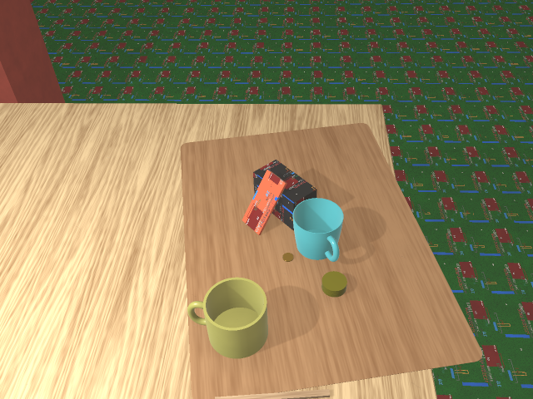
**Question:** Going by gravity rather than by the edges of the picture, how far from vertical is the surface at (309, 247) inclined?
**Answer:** 6 deg

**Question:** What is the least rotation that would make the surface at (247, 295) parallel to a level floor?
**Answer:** 90 deg

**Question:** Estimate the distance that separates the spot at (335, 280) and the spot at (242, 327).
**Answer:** 0.193 m

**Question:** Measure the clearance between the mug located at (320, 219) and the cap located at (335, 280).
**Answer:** 0.015 m

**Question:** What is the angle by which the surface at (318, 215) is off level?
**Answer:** 84 deg

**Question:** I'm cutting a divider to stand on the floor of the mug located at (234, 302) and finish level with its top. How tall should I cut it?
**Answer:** 0.070 m

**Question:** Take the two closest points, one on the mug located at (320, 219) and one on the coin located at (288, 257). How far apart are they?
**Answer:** 0.013 m

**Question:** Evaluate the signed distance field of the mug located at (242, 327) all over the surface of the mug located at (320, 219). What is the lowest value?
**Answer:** 0.128 m

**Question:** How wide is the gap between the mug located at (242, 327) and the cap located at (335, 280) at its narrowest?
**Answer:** 0.105 m

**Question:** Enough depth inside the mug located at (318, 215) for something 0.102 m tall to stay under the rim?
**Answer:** no

